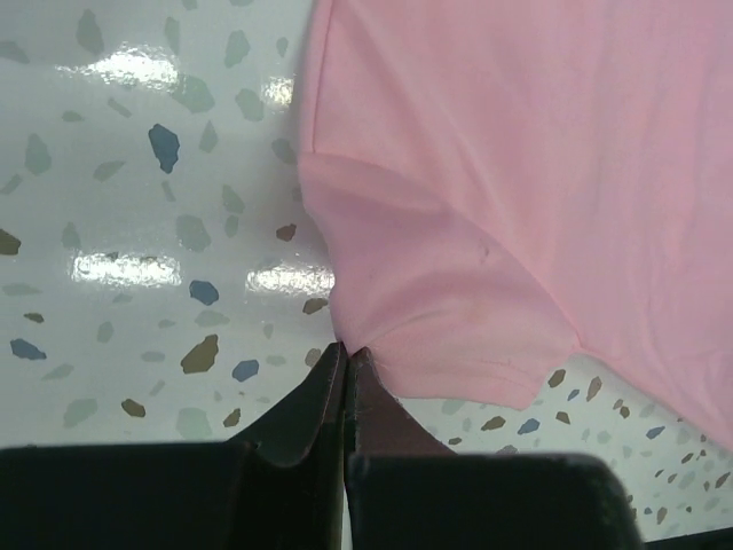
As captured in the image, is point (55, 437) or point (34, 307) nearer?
point (34, 307)

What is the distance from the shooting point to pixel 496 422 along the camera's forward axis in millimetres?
320

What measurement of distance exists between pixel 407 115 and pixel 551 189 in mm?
103

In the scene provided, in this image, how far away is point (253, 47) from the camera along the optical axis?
0.207 m

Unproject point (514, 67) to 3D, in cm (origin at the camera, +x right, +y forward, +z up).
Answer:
(7.6, 24.1, 11.5)

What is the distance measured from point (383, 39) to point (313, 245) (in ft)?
0.359

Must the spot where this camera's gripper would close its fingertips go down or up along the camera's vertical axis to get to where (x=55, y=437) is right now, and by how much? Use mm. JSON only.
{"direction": "down", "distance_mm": 59}

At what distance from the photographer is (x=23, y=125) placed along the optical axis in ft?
0.623

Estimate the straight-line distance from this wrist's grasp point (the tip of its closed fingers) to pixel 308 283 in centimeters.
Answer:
10.6

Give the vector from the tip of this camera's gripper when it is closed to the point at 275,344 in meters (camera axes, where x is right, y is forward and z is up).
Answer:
(-0.048, 0.105, -0.013)

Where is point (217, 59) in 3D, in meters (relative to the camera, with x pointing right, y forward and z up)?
(-0.072, 0.204, 0.101)

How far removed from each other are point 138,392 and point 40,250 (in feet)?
0.281

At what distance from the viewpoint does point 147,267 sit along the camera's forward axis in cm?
22.1

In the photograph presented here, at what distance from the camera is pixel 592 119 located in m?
0.265

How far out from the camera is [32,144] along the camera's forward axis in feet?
0.632

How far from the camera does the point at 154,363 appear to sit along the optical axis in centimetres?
23.6

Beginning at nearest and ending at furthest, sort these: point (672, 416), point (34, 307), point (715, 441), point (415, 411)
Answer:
point (34, 307) → point (415, 411) → point (672, 416) → point (715, 441)

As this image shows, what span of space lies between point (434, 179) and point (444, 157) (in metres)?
0.013

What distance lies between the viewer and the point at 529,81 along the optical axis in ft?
0.805

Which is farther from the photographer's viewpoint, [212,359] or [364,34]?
[212,359]

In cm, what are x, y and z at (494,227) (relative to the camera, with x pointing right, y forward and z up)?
(7.0, 26.2, 3.0)

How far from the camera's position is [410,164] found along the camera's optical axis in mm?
236

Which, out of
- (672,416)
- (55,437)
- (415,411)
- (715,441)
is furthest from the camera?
(715,441)

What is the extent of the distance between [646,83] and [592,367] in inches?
7.71

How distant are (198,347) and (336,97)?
0.149m

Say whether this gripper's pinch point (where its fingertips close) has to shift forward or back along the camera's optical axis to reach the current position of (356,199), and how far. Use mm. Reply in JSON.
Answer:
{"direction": "forward", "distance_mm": 75}

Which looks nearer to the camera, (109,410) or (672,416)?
(109,410)
